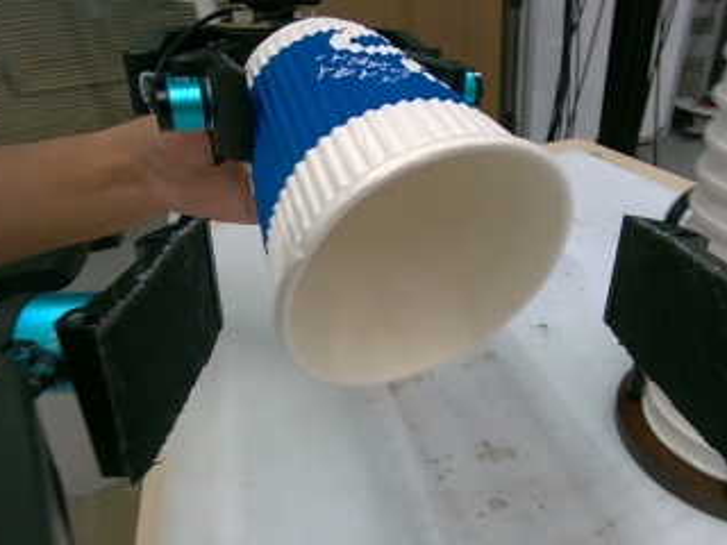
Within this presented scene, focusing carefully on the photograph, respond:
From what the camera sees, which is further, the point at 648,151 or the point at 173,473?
the point at 648,151

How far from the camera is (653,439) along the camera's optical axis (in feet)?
0.80

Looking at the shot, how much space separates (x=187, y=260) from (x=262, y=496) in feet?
0.68

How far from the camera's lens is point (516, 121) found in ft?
6.72

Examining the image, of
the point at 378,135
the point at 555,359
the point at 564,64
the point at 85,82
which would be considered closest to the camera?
the point at 378,135

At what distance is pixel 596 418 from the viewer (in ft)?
0.90

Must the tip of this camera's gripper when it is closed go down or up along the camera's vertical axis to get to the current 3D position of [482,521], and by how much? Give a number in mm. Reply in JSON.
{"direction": "down", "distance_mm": 111}

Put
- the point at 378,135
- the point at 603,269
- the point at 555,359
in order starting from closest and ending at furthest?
the point at 378,135, the point at 555,359, the point at 603,269

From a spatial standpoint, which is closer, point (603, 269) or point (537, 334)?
point (537, 334)

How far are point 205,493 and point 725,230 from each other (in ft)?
0.89

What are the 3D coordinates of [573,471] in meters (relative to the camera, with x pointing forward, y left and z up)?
(0.247, -0.107, -0.101)

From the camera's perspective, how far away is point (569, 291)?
0.38m

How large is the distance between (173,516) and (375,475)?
0.11 meters

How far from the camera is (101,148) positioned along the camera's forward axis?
11.10 inches

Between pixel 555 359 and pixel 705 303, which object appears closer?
pixel 705 303

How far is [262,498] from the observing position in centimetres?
25.7

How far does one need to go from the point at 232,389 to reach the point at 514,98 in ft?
6.56

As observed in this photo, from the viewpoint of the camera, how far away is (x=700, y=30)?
2.48m

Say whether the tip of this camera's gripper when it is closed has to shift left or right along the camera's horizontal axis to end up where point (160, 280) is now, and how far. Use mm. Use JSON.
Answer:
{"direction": "left", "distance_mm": 45}

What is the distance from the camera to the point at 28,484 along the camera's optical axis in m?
0.05

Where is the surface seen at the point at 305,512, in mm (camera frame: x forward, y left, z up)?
(247, 29, -120)

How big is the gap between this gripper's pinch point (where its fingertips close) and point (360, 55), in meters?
0.07

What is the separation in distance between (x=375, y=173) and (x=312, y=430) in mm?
230

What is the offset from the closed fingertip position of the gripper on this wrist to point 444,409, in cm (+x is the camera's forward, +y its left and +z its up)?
(18.0, -3.7, -7.5)

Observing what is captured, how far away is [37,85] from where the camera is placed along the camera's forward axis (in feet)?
7.43

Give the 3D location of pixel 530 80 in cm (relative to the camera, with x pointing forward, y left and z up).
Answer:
(190.0, -65.2, 74.8)

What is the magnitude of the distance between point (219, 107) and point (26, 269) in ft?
1.09
